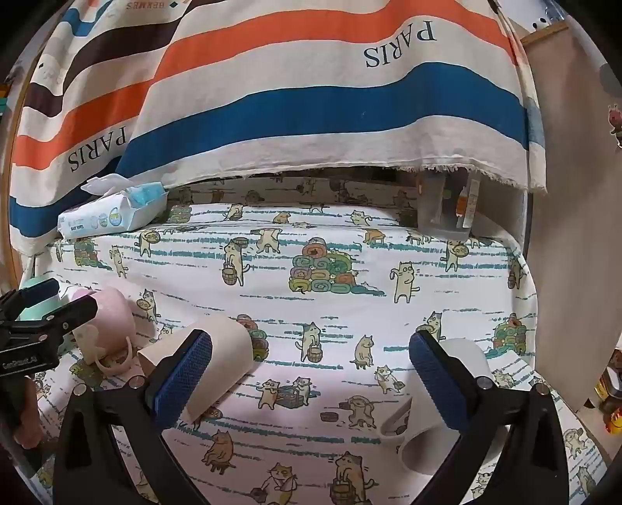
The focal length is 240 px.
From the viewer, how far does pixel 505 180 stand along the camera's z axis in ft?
0.559

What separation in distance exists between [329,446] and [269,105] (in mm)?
367

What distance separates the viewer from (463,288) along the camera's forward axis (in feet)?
0.867

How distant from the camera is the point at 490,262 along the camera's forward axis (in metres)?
0.258

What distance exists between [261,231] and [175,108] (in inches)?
9.43

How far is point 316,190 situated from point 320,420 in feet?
1.119

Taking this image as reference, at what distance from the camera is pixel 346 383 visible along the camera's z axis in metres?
0.232

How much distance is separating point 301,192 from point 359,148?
0.150 metres

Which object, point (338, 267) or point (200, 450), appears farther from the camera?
point (338, 267)

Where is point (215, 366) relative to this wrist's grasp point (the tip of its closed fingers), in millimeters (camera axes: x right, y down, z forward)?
(-86, 57, 58)

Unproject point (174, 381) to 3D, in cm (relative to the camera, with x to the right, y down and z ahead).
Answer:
(-5.0, 4.4, 6.9)

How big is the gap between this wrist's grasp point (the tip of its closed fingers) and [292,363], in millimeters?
161

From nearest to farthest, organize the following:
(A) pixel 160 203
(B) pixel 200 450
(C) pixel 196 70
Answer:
(B) pixel 200 450 < (C) pixel 196 70 < (A) pixel 160 203

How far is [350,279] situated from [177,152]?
1.042 feet

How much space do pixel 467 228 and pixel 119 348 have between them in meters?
0.468

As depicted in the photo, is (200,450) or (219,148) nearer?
(200,450)

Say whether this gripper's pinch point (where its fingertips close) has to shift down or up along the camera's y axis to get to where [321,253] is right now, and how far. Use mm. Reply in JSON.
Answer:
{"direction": "up", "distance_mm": 46}

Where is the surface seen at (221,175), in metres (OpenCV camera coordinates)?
(-0.124, -0.120, 0.300)

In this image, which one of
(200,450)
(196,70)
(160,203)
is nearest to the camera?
(200,450)

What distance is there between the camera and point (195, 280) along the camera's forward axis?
26.8 cm

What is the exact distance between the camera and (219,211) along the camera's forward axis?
1.127 feet

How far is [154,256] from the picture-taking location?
10.31 inches

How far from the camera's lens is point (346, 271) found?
263 millimetres

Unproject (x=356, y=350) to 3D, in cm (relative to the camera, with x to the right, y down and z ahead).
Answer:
(5.6, 10.8, 27.3)

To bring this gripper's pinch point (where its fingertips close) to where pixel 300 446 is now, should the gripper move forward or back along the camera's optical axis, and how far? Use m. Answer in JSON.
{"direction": "forward", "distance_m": 0.025}

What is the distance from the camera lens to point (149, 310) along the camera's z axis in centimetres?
28.6

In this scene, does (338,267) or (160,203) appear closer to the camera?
(338,267)
